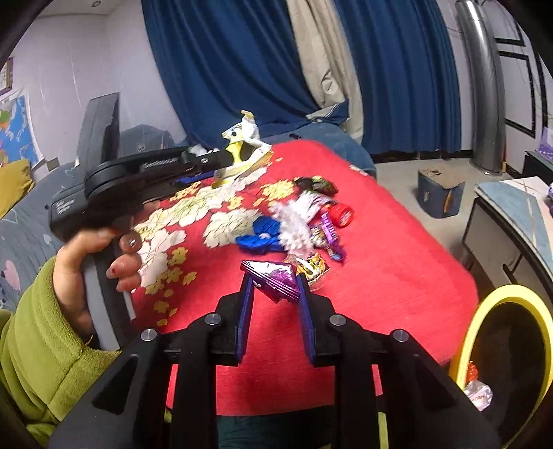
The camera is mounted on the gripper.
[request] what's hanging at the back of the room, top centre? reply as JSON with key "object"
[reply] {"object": "blue curtains"}
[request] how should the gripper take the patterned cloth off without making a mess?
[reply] clear the items first, then lift by a corner
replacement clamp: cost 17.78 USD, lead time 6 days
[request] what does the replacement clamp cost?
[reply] The replacement clamp costs 17.78 USD.
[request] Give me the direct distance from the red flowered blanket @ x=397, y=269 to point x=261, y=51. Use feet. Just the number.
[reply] 5.9
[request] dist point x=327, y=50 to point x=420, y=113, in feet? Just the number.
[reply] 3.2
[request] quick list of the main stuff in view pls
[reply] tripod, red floral cloth, curtains, yellow-rimmed bin, yellow pillow
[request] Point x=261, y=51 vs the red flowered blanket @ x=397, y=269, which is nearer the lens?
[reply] red flowered blanket @ x=397, y=269
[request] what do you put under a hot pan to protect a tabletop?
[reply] a trivet or heatproof mat
